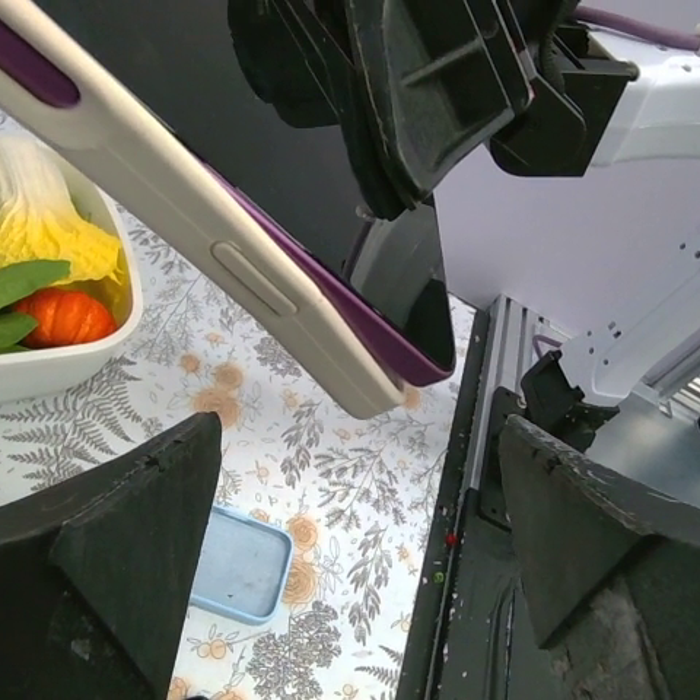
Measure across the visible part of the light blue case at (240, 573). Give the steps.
Actual size: about 7.9 cm
Edge pixels: (228, 617), (256, 520)
Size in the image = sqrt((256 - 228)^2 + (617 - 520)^2) = 101 px
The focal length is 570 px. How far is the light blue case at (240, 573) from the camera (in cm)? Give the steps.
Distance = focal length * actual size / size in the image = 570 * 7.9 / 101 = 44.6 cm
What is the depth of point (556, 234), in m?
0.804
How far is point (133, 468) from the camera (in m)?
0.102
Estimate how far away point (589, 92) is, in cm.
27.4
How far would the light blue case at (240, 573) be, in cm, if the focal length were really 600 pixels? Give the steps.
Distance = focal length * actual size / size in the image = 600 * 7.9 / 101 = 46.9 cm
